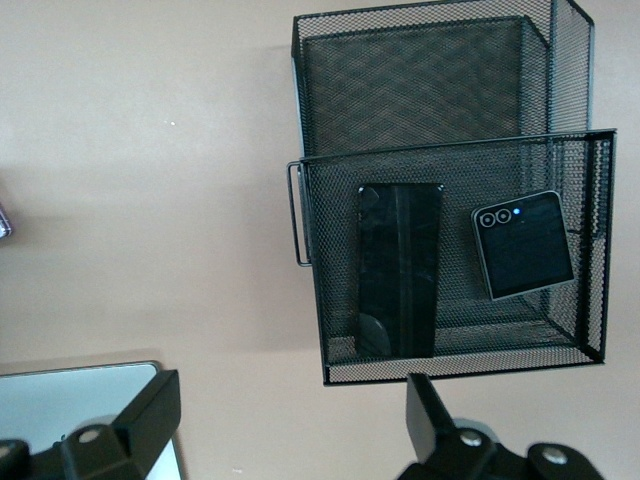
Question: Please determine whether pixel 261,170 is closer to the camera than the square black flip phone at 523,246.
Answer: No.

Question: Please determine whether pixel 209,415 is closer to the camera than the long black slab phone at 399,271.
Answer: No.

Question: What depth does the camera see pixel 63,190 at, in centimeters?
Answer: 46.8 centimeters.

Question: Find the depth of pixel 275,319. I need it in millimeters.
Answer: 493 millimeters.

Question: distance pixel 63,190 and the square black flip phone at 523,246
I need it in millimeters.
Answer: 511 millimeters.

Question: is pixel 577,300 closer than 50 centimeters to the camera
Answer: Yes.

